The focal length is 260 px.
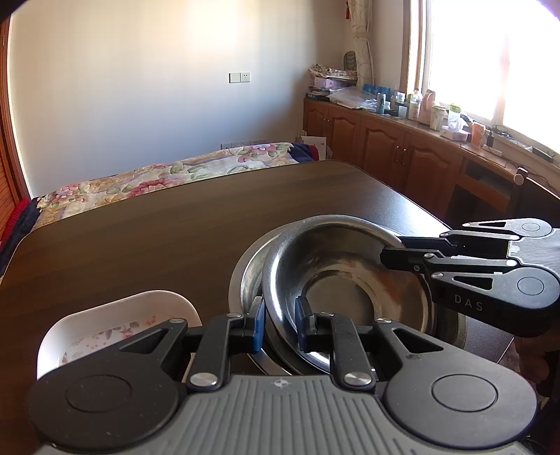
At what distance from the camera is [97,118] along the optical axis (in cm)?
139.3

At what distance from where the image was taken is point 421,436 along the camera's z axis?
0.038m

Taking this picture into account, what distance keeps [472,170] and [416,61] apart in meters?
1.042

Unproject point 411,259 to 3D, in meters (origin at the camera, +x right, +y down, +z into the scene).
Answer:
(0.091, 0.011, 0.170)

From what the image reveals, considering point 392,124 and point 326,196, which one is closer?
point 326,196

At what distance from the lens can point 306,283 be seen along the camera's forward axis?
19.1 cm

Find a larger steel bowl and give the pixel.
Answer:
(244,276)

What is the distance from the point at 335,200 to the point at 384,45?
1.926m

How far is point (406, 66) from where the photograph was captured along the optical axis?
138.0 cm

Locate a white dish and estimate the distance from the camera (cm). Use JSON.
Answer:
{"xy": [104, 329], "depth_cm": 17.5}

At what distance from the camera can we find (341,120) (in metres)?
1.693

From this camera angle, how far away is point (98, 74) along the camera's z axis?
1208 millimetres

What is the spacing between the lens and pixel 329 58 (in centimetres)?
187.8

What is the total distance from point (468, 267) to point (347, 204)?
0.846ft

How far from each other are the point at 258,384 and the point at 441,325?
15.3cm

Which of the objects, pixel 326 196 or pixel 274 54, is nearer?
pixel 326 196

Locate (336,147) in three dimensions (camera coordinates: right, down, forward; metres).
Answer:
(0.402, -0.725, 1.856)

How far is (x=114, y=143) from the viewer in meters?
1.561

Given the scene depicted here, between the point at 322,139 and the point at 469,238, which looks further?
the point at 322,139
